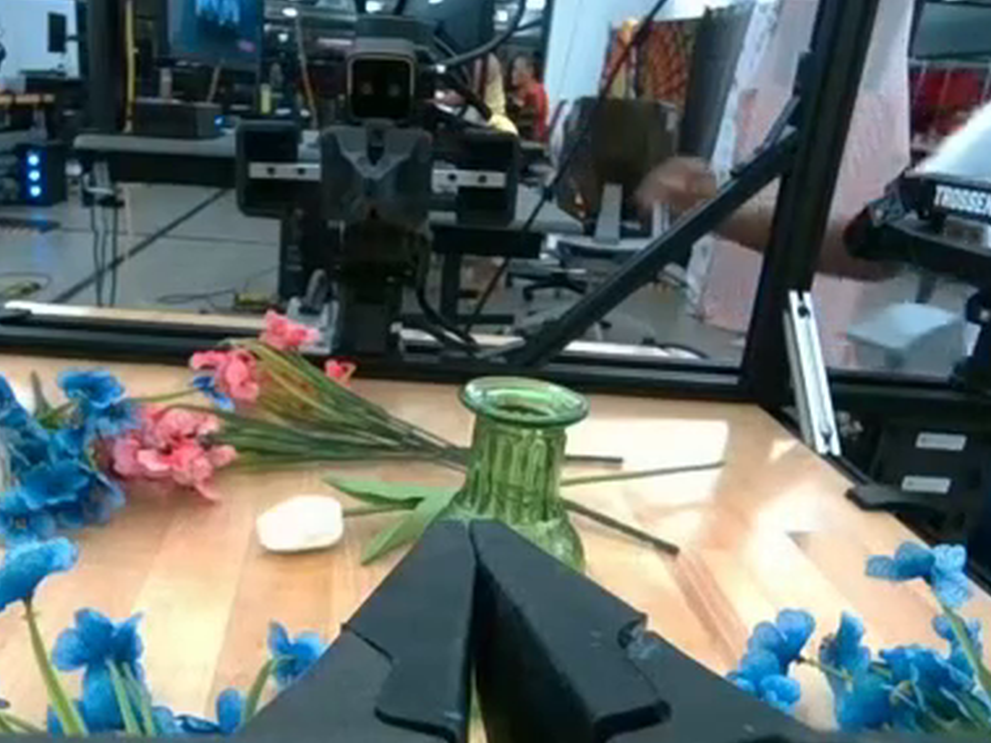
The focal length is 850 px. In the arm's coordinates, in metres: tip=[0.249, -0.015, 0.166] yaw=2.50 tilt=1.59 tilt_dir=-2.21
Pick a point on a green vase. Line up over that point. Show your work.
Green vase: pixel (521, 459)
Spot straight below the gripper: below the image
Gap right in the image ~ 0.043 m
Gap up in the image ~ 0.201 m
Image right, in the arm's axes = (cos(yaw), sin(yaw)) = (cos(2.50), sin(2.50)) = (-0.801, 0.598)
Image up, in the arm's axes = (-sin(yaw), cos(yaw)) = (-0.598, -0.801)
Move = gap right * image right + gap up * image up = 0.043 * (-0.801, 0.598) + 0.201 * (-0.598, -0.801) = (-0.155, -0.135) m
Goal = tip + move = (0.249, -0.015) + (-0.155, -0.135) = (0.094, -0.150) m
Distance to move = sqrt((-0.155)**2 + (-0.135)**2) = 0.206 m
Already lined up (within 0.02 m)? 0.206 >= 0.02, so no
